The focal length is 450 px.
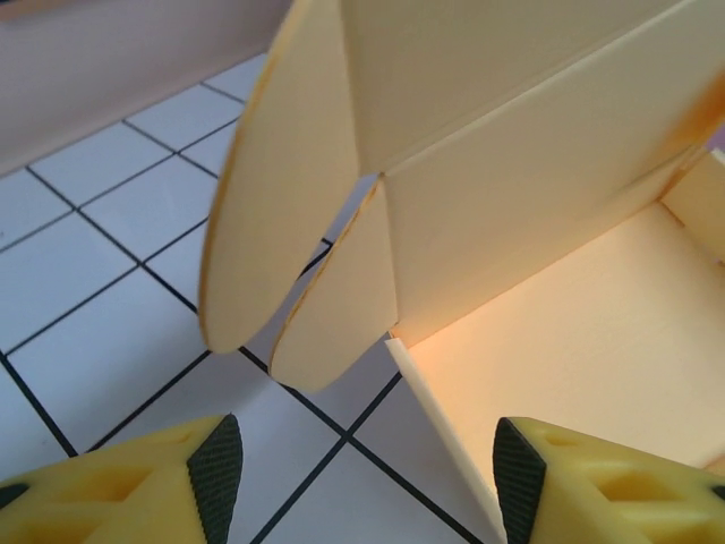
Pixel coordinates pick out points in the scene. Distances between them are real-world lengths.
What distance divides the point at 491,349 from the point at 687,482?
132 millimetres

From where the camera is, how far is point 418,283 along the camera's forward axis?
0.418 ft

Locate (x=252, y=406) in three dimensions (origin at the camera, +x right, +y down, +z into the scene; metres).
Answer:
(-0.060, 0.073, 0.249)

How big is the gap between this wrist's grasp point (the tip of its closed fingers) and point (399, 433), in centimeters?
15.1

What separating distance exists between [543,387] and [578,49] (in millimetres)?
151

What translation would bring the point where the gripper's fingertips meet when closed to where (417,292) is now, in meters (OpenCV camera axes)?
(0.015, -0.029, 0.039)

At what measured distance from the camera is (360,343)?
142mm

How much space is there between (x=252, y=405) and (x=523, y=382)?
5.72 inches

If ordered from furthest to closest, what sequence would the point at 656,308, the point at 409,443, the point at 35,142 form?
the point at 35,142, the point at 409,443, the point at 656,308

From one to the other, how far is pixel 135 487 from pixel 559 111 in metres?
0.099

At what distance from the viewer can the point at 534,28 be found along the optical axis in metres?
0.063

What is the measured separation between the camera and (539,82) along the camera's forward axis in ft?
0.243

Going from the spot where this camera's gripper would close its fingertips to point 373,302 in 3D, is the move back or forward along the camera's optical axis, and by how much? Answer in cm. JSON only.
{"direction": "forward", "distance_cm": 2.3}

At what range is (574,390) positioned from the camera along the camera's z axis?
18.9cm

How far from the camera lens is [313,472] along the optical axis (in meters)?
0.225

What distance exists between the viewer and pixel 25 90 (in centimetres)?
41.7

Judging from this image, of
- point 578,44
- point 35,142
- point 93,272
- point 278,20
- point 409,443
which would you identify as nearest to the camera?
point 578,44

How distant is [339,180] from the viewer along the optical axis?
0.063 m

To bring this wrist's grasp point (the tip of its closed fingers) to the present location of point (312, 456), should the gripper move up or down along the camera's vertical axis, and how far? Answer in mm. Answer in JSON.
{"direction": "down", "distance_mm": 59}

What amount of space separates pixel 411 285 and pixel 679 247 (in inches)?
6.01

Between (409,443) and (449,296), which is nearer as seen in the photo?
(449,296)

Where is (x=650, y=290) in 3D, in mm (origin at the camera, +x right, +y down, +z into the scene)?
(129, 7, 198)

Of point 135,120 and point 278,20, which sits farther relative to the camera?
point 278,20

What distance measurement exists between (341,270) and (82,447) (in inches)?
8.96

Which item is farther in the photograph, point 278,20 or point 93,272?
point 278,20

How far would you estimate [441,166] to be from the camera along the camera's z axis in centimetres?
7.9

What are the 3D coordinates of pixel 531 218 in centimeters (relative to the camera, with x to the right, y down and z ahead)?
(5.0, -1.7, 13.1)
